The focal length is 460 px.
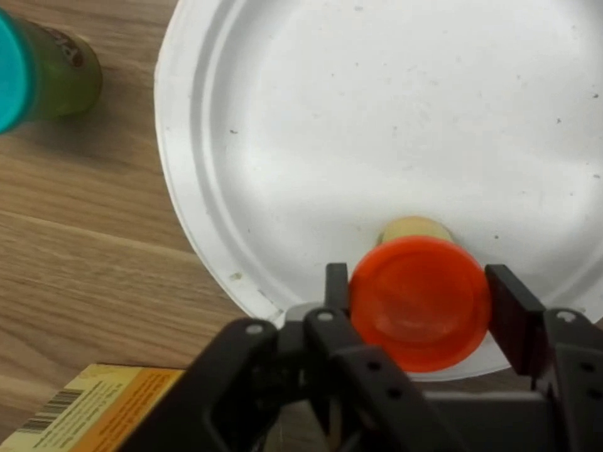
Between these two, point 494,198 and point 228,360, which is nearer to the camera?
point 228,360

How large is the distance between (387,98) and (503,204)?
2.71 inches

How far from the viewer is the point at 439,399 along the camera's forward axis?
0.095 m

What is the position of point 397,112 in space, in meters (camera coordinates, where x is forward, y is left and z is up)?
(0.199, -0.042, 0.050)

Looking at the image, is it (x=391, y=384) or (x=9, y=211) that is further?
(x=9, y=211)

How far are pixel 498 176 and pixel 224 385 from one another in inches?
5.98

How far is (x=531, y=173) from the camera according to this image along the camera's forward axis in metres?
0.192

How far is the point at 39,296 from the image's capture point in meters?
0.269

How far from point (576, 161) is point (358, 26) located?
0.108 metres

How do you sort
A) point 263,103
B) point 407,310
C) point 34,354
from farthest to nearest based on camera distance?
point 34,354 → point 263,103 → point 407,310

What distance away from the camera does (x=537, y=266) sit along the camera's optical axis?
197 millimetres

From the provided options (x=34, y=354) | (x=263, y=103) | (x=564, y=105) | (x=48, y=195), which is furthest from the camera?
(x=34, y=354)

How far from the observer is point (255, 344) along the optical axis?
111mm

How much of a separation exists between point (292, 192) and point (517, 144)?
0.335 feet

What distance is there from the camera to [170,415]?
0.090 metres

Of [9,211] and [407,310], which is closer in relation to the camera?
[407,310]

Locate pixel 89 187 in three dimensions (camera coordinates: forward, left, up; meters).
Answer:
(0.244, 0.108, 0.020)

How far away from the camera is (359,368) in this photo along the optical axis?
95mm

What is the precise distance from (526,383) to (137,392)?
197mm

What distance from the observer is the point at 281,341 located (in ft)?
0.398

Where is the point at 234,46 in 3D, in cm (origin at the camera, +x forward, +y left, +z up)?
(19.8, 2.8, 7.6)

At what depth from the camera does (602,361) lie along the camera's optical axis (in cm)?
9.4

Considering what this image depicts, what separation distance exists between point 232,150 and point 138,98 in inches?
2.05
